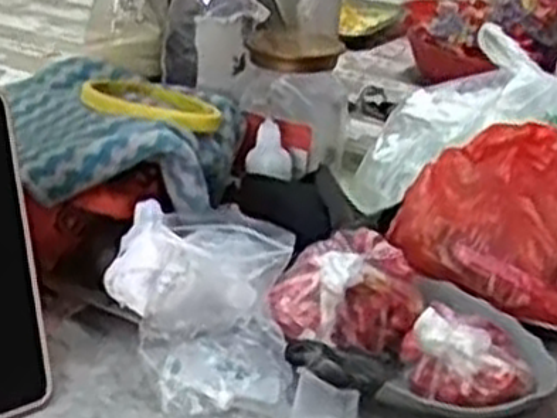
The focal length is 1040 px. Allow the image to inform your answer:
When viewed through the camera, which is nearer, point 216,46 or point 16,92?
point 16,92

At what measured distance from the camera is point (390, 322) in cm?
58.6

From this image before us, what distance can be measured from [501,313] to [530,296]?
0.080 ft

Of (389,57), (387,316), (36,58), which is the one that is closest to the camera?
(387,316)

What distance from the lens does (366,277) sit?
57.0 cm

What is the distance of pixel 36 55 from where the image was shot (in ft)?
3.503

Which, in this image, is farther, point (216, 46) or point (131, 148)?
point (216, 46)

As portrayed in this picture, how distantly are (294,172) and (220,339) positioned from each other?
20.2cm

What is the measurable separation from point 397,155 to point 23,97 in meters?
0.264

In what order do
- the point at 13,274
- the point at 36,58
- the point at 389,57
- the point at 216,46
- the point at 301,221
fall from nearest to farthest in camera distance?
the point at 13,274
the point at 301,221
the point at 216,46
the point at 36,58
the point at 389,57

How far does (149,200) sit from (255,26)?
0.241m

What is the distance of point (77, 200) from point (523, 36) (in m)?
0.637

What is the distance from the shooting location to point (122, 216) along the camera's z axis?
0.614m

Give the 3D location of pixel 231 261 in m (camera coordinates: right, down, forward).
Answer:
(-0.026, 0.029, 0.572)

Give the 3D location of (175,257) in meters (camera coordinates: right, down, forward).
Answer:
(-0.056, 0.026, 0.557)

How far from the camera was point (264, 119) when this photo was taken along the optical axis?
2.378 feet

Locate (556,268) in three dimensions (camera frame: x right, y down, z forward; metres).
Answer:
(0.158, 0.034, 0.612)

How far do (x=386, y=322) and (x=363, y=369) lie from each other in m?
0.094

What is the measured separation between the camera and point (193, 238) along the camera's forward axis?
22.82 inches

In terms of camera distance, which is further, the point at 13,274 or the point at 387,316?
the point at 387,316

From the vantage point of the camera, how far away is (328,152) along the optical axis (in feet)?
2.451

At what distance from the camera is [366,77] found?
1160 millimetres

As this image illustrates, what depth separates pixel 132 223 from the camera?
60.4 cm
